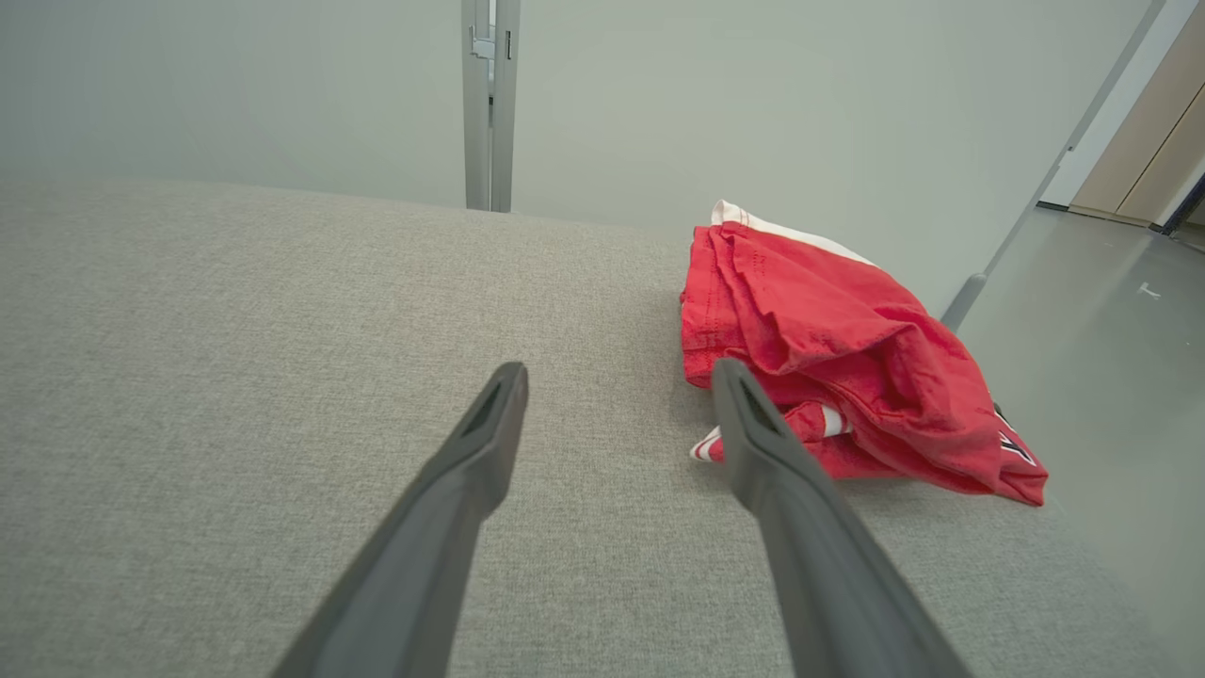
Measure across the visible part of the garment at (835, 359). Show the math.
Physical size ≈ 23.1 cm
Opposite edges: (690, 263), (1042, 495)
Size in pixels = sqrt((1042 - 690)^2 + (495 - 263)^2) = 422 px
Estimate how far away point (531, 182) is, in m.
0.740
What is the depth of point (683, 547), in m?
0.197
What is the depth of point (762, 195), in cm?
76.6
